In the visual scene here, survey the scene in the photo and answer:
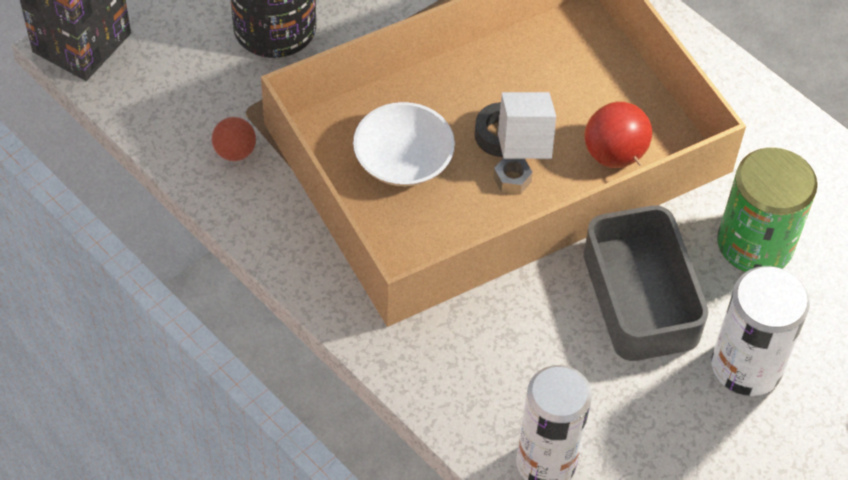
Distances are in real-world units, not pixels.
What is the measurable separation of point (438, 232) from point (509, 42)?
24.3 cm

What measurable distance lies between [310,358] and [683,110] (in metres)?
0.921

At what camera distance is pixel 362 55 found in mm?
1758

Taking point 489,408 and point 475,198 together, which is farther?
point 475,198

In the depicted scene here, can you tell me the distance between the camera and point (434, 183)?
1.738 meters

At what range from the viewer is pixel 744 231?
164.5 cm

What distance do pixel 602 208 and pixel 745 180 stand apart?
0.456 feet

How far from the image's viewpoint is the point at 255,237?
1.702 metres

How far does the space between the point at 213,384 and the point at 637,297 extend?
643 mm

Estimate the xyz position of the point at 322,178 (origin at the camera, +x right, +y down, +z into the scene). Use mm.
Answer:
(-93, -56, 1652)

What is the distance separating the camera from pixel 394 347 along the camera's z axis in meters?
1.642

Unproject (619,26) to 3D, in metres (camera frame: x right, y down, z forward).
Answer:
(0.200, -0.219, 1.850)

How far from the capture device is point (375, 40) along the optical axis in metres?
1.750

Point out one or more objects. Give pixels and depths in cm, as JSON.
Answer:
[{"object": "bowl", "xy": [403, 144], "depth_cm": 175.7}, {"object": "can", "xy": [553, 424], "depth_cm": 146.3}]

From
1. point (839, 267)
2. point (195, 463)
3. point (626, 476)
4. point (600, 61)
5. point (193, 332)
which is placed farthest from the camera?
point (600, 61)

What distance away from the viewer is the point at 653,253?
66.98 inches

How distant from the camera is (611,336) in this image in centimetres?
164.8
